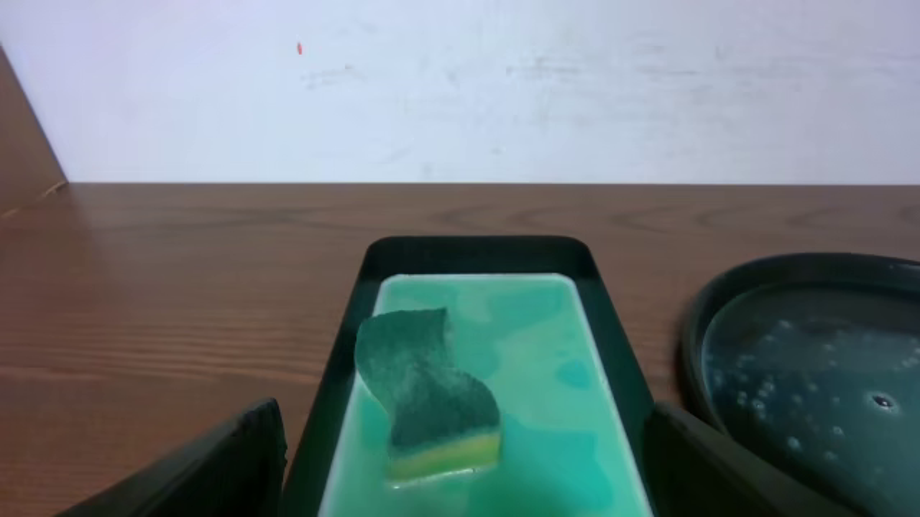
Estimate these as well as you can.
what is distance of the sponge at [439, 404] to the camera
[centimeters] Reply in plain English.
Looks like 26.2 cm.
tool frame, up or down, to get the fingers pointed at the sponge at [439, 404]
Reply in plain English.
Go down.
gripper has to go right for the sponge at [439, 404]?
No.
